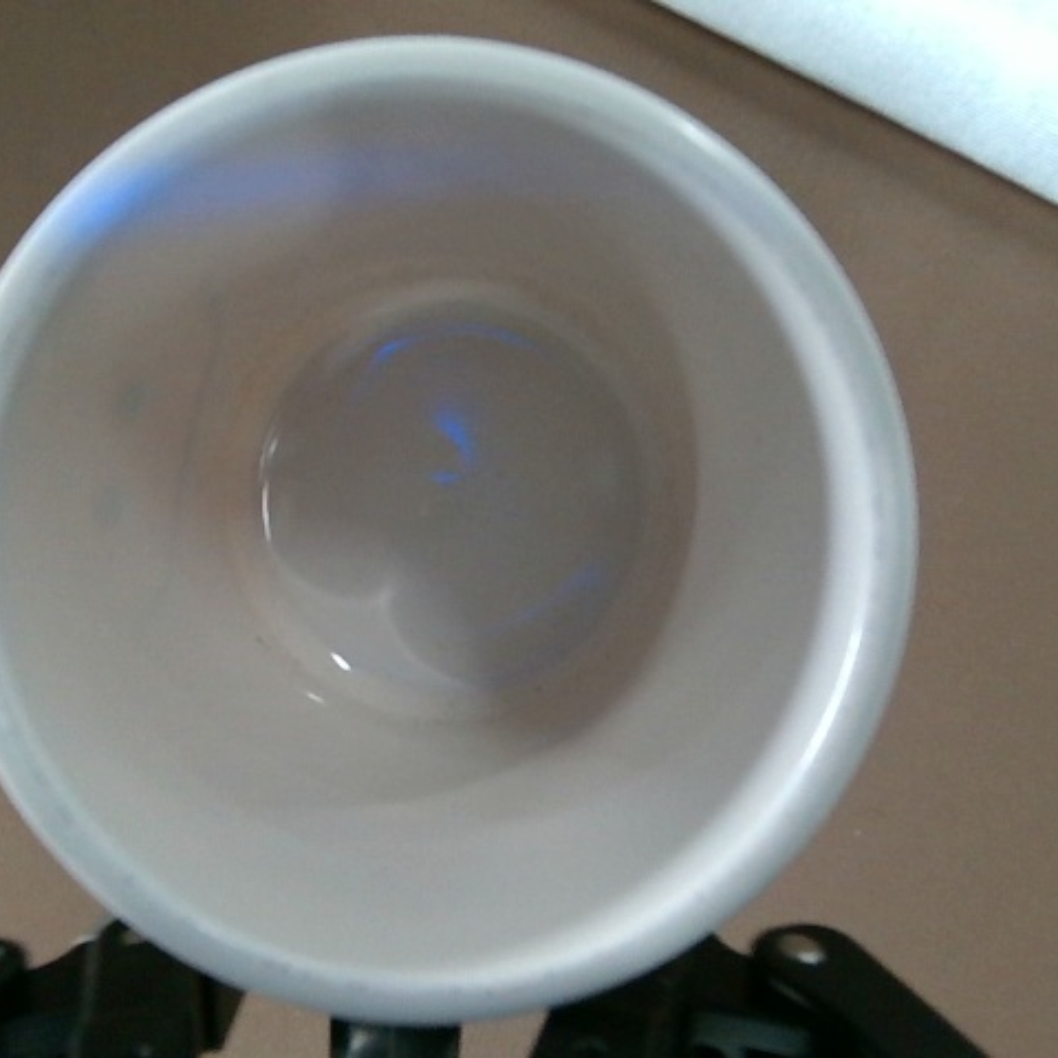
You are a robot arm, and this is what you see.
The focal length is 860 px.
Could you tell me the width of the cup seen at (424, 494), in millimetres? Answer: roughly 95 millimetres
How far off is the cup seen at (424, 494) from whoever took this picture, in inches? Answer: roughly 6.5 inches
